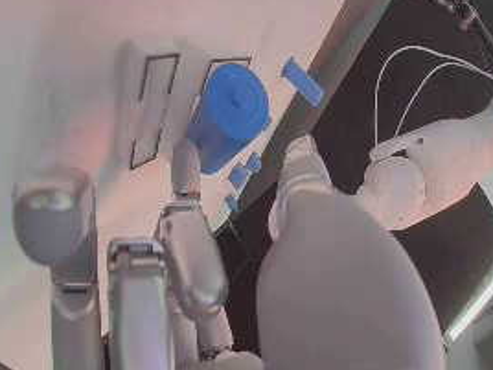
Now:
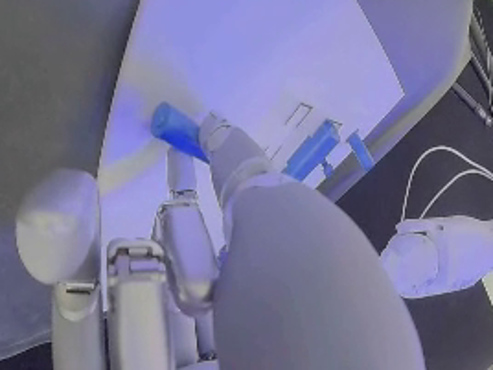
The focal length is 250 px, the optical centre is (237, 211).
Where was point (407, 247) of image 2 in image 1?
[386, 176]
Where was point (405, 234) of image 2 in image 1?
[381, 161]
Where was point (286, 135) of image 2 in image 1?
[158, 120]
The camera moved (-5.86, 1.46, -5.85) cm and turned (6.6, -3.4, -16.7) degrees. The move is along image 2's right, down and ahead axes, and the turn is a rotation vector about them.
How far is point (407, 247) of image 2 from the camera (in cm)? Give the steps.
In image 1: (386, 176)
Lens distortion: too large to triangulate
Estimated depth ≈ 34.3 cm
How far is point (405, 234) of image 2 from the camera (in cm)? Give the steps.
In image 1: (381, 161)
Lens distortion: too large to triangulate
Estimated depth ≈ 36.1 cm
